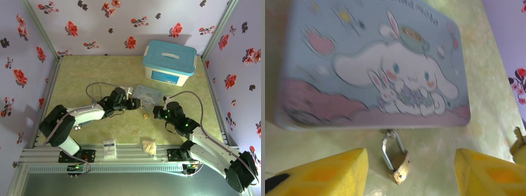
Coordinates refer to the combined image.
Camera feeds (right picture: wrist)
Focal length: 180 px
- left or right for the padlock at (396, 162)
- Left.
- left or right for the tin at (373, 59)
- Left.
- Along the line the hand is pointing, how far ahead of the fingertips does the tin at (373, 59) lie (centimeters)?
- ~5.4 centimeters.
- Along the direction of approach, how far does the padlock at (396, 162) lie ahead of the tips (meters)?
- ~0.059 meters.
